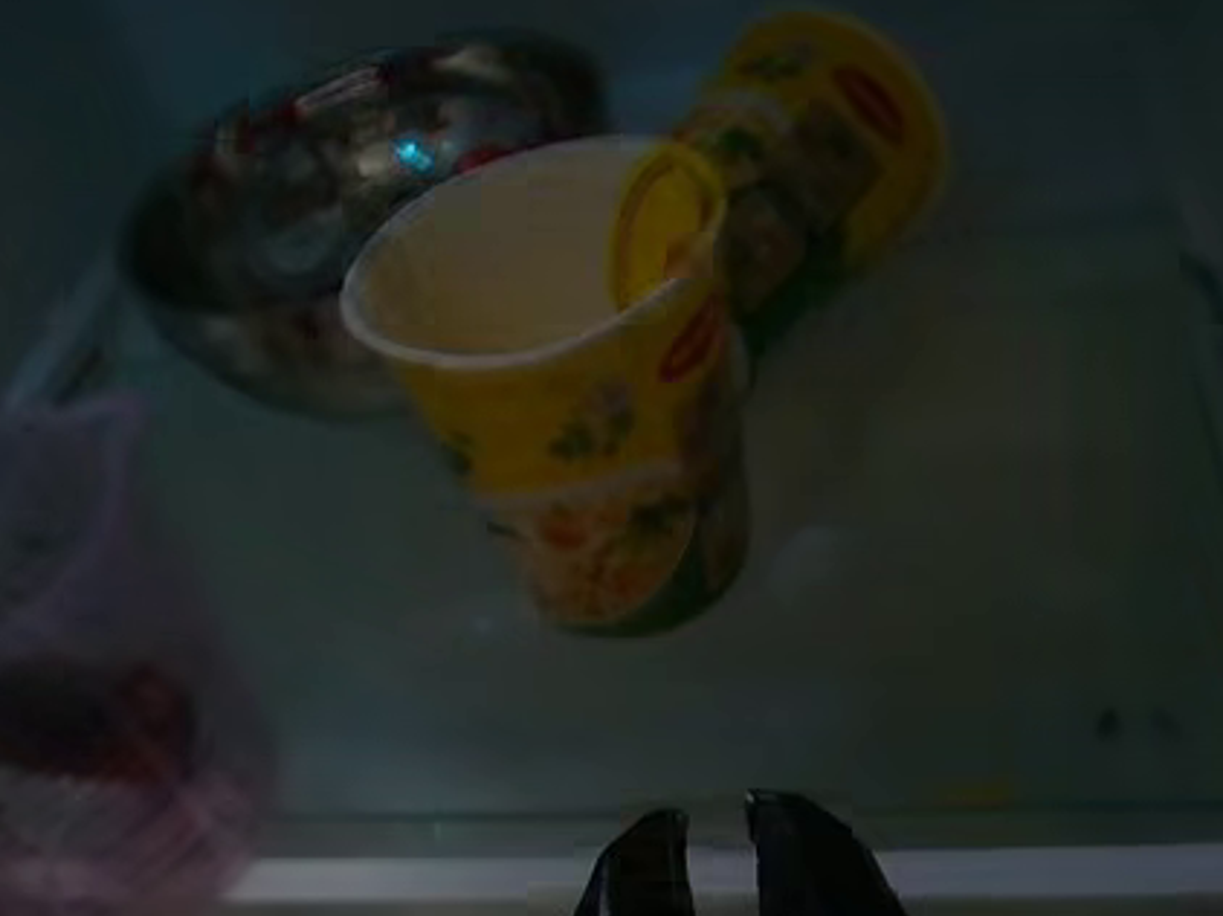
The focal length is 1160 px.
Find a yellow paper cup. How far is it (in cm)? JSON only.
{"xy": [578, 404], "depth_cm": 25.1}
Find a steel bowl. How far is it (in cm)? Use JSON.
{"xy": [244, 236], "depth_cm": 41.7}
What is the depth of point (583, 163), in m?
0.290
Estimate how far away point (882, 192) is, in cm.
35.2
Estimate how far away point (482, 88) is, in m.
0.426
